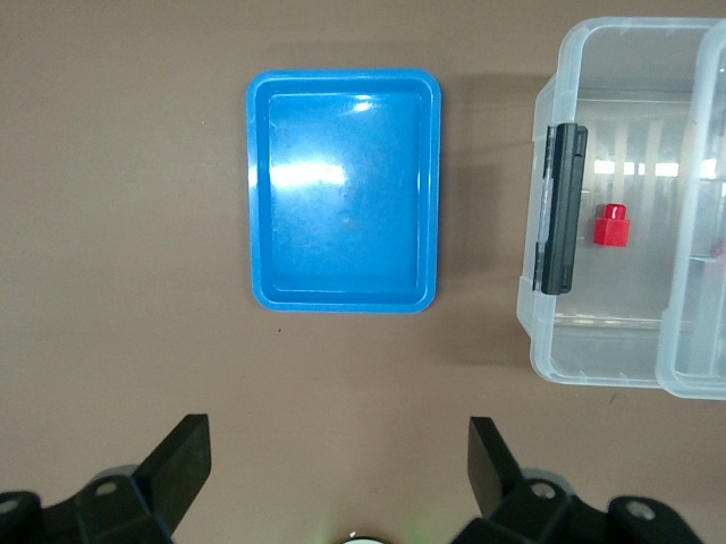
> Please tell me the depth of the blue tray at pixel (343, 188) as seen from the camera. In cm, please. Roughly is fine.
It's roughly 63 cm from the lens.
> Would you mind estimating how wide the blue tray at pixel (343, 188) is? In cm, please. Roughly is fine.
Close to 26 cm.
